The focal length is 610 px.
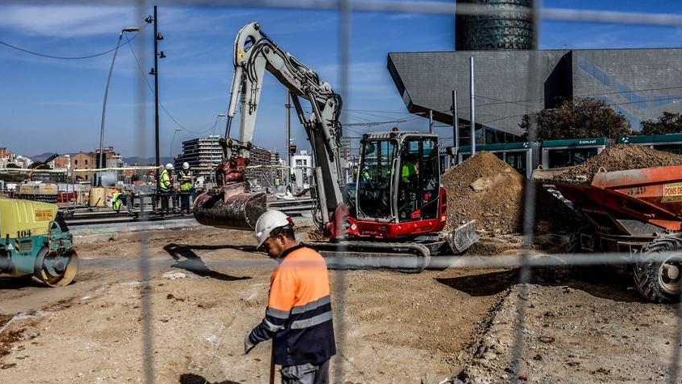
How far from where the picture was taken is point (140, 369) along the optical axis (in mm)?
5517

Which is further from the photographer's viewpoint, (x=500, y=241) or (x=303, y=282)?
(x=500, y=241)

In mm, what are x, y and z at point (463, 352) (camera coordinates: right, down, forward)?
(1211, 1578, 5991)

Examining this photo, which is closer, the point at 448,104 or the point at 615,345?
the point at 615,345

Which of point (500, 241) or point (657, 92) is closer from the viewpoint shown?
point (657, 92)

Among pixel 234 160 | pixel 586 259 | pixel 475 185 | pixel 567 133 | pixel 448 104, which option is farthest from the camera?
pixel 567 133

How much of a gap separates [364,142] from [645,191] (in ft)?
15.8

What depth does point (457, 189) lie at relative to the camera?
18.5 m

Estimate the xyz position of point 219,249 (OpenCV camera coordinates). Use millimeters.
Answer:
(-2587, 1213, 13007)

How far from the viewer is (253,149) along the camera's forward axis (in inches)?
401

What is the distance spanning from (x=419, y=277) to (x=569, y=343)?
13.9 ft

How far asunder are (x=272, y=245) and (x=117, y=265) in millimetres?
1897

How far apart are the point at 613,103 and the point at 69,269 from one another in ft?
28.4

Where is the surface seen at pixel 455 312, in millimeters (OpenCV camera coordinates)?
(1472, 1545, 7798)

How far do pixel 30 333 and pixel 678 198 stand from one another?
7.46 metres

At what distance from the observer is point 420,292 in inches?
349

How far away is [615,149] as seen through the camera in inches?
735

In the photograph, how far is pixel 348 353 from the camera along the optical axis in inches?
240

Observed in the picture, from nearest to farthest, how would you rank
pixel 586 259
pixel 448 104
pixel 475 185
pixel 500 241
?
pixel 586 259
pixel 448 104
pixel 500 241
pixel 475 185

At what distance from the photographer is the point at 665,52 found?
3041mm

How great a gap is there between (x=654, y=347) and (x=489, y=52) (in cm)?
466

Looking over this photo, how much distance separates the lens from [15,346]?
6.33 m

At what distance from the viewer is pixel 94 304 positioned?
798 centimetres
